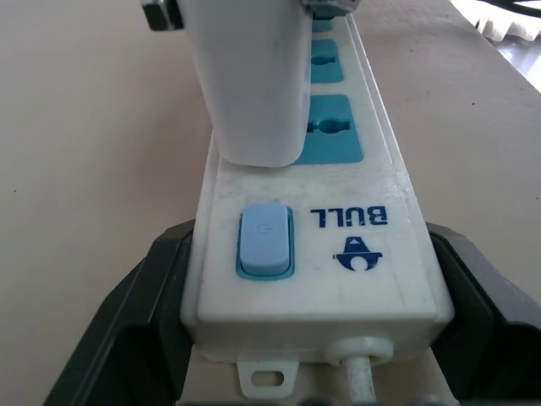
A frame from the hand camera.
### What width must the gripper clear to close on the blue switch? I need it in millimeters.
Somewhere near 11 mm.

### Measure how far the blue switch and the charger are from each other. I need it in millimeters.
About 35 mm apart.

